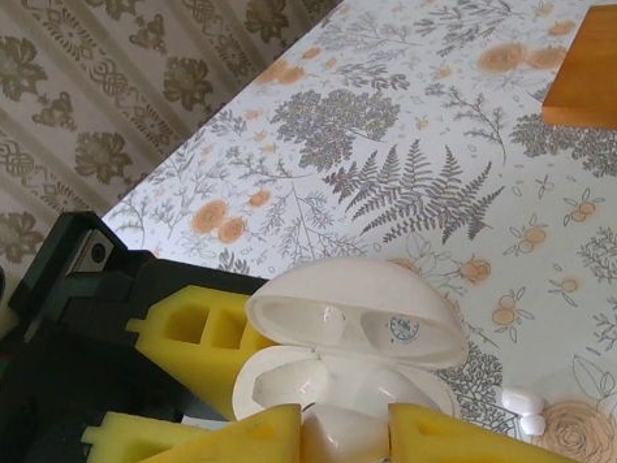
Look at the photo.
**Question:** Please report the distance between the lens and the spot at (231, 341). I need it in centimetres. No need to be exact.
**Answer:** About 14 cm.

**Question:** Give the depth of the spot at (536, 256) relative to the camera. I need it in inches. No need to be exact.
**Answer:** Roughly 12 in.

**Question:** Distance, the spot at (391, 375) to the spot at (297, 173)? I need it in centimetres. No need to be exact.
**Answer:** roughly 39 cm

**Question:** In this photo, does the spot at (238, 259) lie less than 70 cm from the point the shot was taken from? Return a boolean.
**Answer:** True

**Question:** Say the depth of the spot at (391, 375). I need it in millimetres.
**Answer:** Approximately 100 mm.

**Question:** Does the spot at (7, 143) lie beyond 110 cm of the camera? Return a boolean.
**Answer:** False

